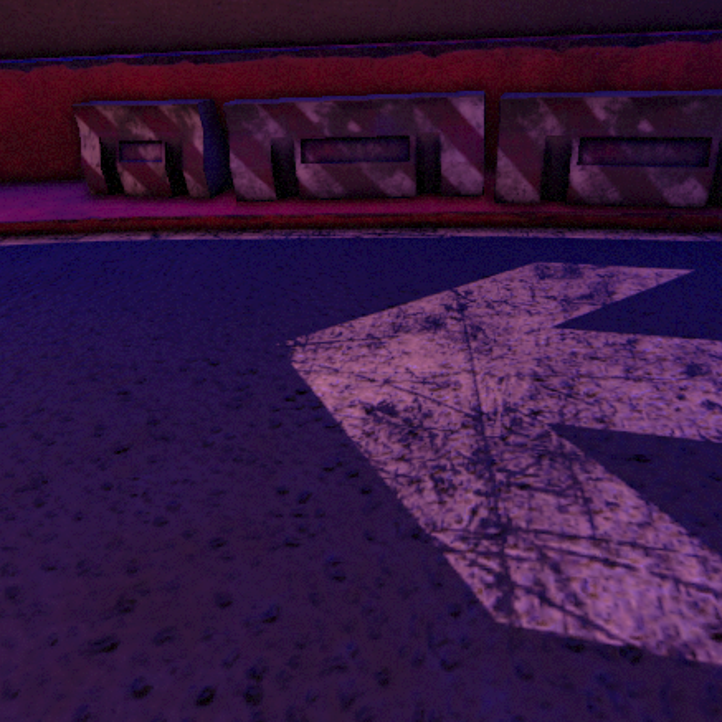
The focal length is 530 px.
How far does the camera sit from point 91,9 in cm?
633

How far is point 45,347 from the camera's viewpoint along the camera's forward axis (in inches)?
138

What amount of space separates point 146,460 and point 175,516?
1.38ft

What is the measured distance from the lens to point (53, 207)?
5.80m

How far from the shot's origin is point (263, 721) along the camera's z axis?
153cm

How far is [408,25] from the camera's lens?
586 centimetres

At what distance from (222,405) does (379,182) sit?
3.20 m

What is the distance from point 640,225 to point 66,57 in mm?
6650

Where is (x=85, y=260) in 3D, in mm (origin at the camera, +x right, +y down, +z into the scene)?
(-2324, -870, 4798)

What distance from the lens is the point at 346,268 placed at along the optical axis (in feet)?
13.7

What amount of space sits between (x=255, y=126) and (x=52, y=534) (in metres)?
4.20

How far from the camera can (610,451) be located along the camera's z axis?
2.22m

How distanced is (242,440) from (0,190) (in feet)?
19.3

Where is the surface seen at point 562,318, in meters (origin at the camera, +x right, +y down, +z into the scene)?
(1.29, -0.27, 3.23)

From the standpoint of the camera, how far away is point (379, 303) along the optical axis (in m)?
3.63

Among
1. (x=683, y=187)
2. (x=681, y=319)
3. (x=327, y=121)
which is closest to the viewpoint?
(x=681, y=319)

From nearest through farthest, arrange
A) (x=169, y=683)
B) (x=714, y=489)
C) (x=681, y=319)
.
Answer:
(x=169, y=683) → (x=714, y=489) → (x=681, y=319)

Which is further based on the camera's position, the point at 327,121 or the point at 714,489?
the point at 327,121

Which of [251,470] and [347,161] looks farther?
[347,161]

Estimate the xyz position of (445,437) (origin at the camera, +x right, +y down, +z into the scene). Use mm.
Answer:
(402, 349, 2420)

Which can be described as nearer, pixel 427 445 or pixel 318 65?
pixel 427 445

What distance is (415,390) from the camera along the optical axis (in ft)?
9.00

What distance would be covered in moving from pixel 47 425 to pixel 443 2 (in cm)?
568
